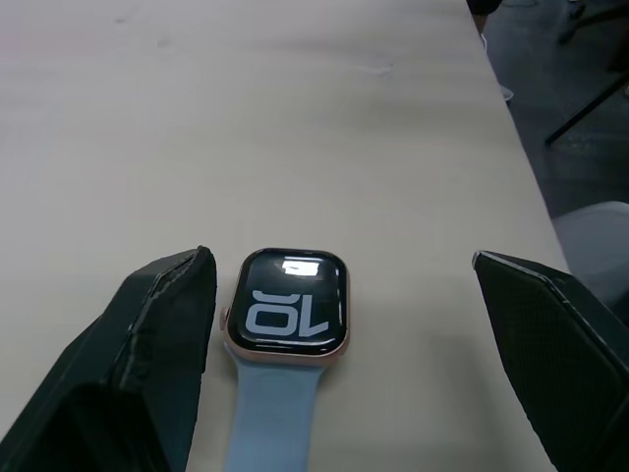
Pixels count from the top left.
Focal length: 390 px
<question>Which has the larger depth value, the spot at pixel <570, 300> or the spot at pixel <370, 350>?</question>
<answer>The spot at pixel <370, 350></answer>
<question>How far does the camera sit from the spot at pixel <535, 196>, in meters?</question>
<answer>~0.156 meters</answer>
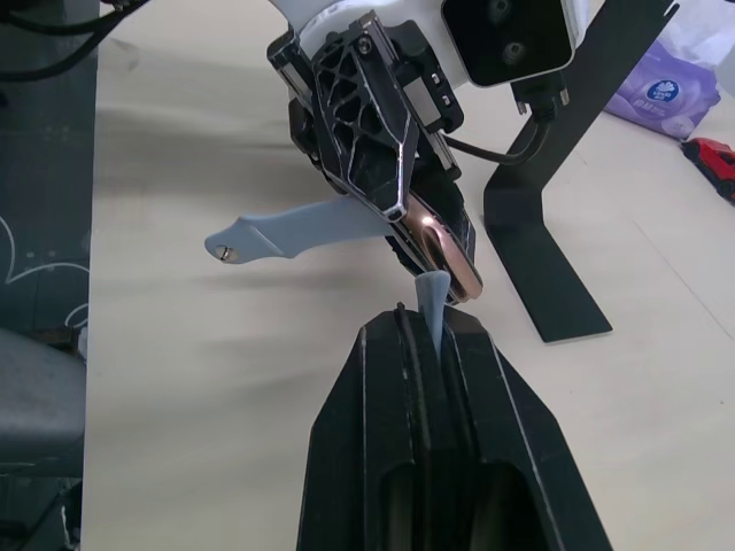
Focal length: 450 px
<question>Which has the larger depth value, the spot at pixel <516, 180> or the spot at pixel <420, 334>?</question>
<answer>The spot at pixel <516, 180></answer>
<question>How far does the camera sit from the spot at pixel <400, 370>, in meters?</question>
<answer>~0.071 meters</answer>
